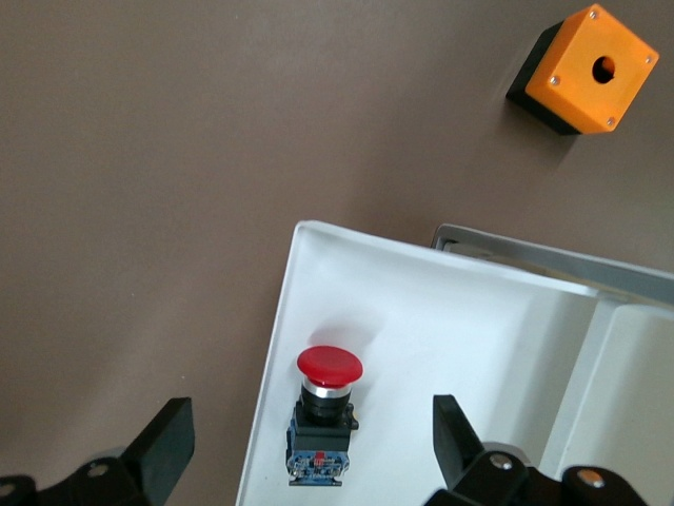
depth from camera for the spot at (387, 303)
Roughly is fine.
Approx. 10 in.
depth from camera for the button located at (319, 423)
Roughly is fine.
Approx. 9 in.
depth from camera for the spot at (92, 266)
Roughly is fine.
Approx. 15 in.
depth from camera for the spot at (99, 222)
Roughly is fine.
Approx. 14 in.
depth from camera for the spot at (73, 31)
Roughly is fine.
Approx. 13 in.
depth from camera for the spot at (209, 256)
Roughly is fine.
Approx. 15 in.
